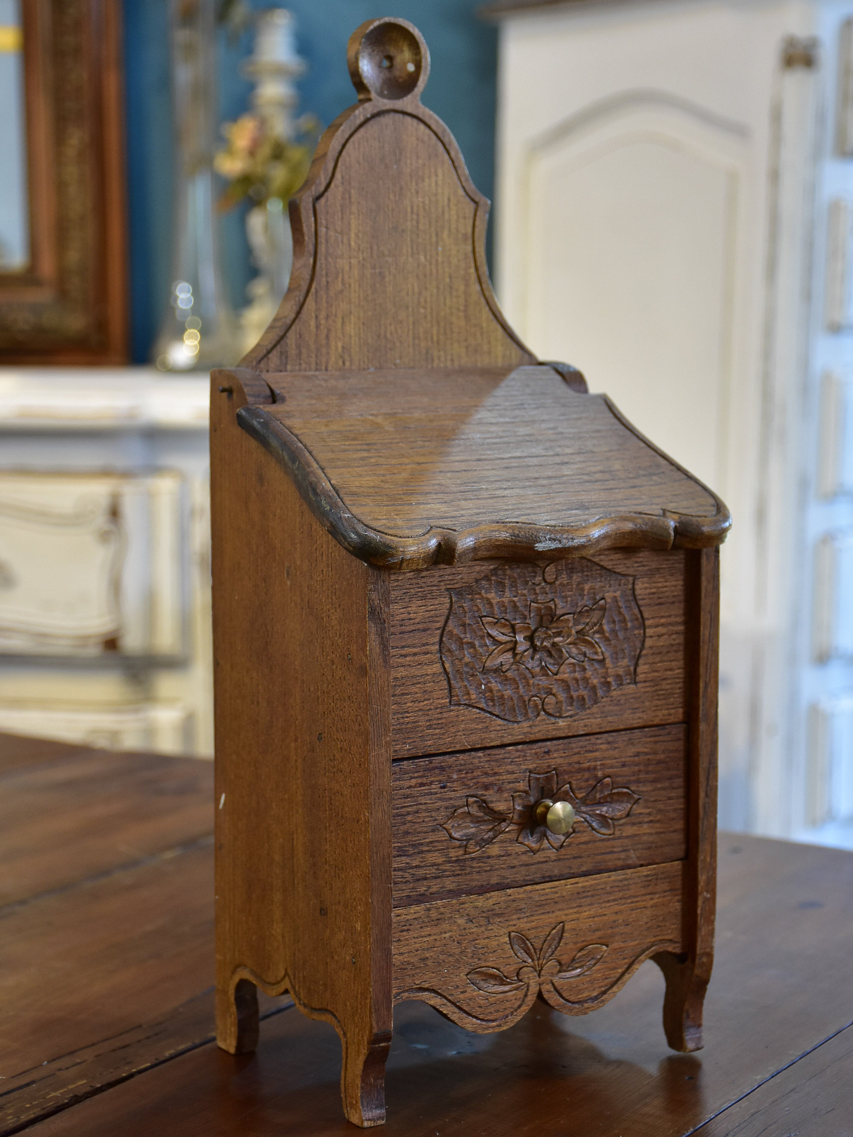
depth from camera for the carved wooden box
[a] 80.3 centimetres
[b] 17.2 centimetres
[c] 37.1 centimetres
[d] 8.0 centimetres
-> a
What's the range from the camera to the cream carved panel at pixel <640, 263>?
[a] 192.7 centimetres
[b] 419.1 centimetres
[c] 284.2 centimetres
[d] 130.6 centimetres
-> a
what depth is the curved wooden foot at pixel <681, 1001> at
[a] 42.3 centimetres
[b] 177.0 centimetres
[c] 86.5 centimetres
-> c
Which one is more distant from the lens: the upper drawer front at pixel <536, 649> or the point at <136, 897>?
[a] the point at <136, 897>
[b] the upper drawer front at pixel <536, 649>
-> a
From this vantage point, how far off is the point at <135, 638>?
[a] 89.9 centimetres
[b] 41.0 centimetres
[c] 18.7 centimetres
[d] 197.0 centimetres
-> d
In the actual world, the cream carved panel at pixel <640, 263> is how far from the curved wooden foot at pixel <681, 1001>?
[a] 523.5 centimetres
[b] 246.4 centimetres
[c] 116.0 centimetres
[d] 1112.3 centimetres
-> c
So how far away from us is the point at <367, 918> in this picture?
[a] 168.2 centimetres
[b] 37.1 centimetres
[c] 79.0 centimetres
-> c
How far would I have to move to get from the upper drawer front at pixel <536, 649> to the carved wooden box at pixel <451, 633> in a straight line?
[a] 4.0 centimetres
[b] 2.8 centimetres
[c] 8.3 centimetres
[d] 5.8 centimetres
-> a
